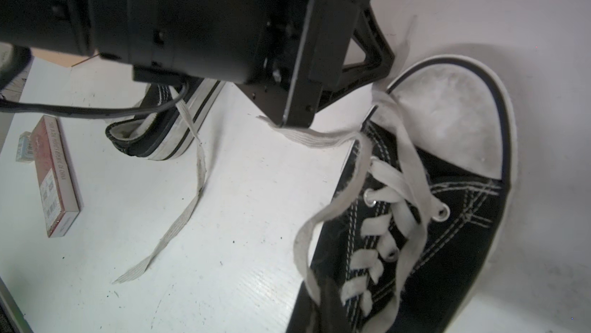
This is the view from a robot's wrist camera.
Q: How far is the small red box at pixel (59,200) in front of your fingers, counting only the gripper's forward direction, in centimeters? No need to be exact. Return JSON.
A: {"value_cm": 19}
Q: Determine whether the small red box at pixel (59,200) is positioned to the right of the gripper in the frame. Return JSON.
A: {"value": false}
